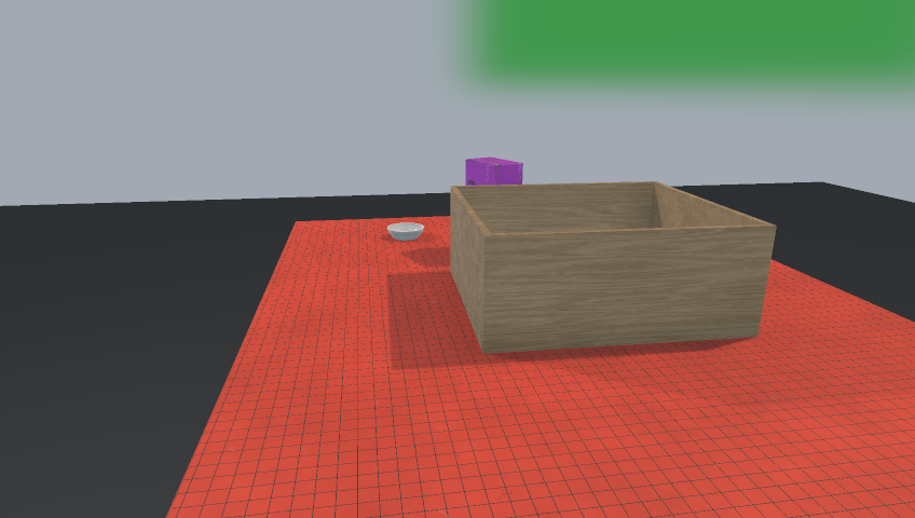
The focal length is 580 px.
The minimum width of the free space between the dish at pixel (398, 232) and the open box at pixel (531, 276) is 14.7 centimetres.
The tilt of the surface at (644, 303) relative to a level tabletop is 90 degrees.
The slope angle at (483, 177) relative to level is 90 degrees.
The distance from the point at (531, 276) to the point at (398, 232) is 39.3 centimetres.
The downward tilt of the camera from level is 17 degrees.
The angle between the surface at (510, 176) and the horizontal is 90 degrees.
